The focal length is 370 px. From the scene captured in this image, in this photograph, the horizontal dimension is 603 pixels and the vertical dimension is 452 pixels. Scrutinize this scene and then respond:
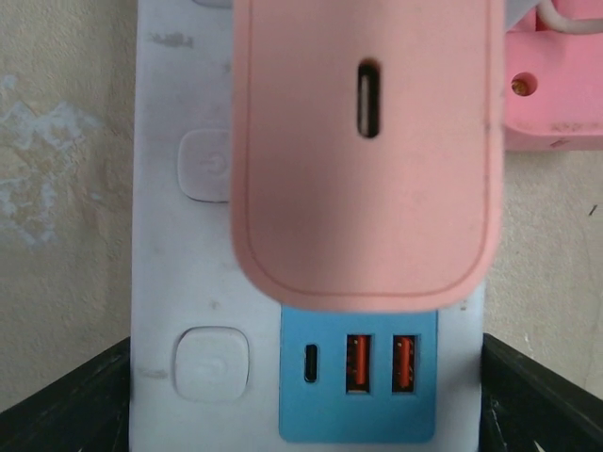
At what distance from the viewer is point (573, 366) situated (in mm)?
118

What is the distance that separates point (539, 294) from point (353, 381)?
0.252ft

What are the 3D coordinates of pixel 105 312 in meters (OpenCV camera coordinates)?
(-0.058, 0.025, 0.107)

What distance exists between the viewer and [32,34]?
0.104 meters

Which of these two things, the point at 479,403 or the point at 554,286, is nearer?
the point at 479,403

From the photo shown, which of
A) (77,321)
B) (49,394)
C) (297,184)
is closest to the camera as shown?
(297,184)

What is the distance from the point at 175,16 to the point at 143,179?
0.034 m

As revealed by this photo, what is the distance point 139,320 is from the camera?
75mm

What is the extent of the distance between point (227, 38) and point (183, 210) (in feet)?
0.120

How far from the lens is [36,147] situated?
0.105 metres

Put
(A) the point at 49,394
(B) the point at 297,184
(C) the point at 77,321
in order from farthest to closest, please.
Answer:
(C) the point at 77,321 > (A) the point at 49,394 > (B) the point at 297,184

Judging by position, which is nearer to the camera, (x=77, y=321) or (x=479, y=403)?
(x=479, y=403)

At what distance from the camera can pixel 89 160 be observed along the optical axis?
0.347 ft

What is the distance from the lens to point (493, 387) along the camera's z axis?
7.6 cm

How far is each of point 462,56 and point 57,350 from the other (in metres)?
0.123

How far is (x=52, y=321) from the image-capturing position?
0.106 metres

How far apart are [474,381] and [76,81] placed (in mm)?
130

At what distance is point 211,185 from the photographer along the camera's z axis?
74 millimetres

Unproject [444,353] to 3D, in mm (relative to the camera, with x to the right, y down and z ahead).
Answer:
(30, 27, 79)

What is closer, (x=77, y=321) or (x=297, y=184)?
(x=297, y=184)

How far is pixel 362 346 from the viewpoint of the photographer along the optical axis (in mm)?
78

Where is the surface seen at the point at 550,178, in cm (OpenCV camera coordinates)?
(7.9, -1.6, 11.7)
